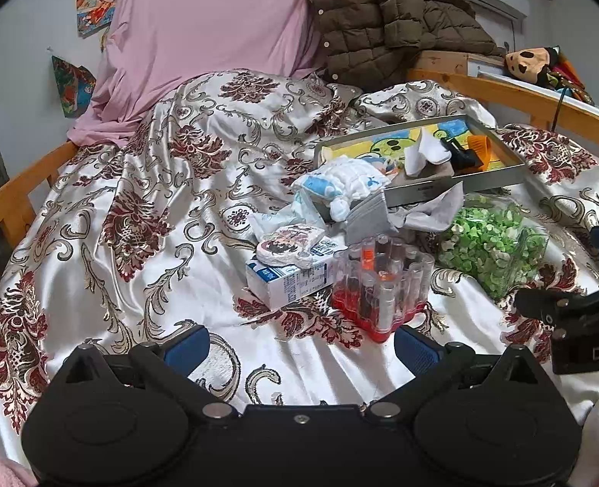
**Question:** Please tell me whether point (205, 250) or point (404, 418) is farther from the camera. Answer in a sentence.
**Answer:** Point (205, 250) sits farther back.

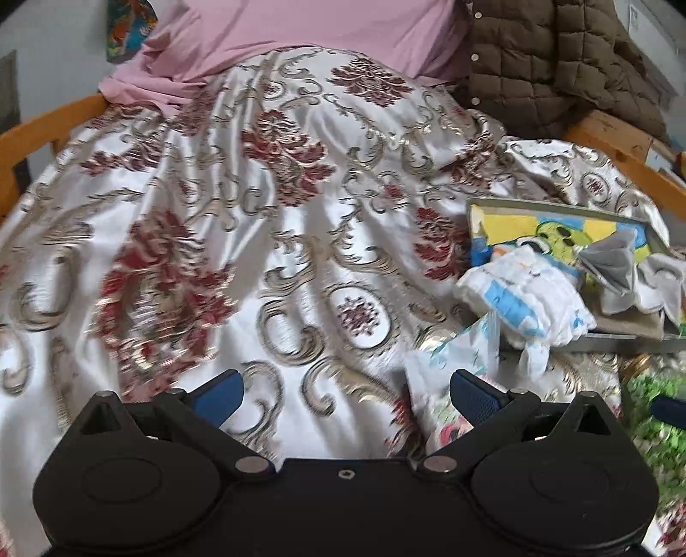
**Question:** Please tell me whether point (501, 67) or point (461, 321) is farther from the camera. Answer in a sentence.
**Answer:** Point (501, 67) sits farther back.

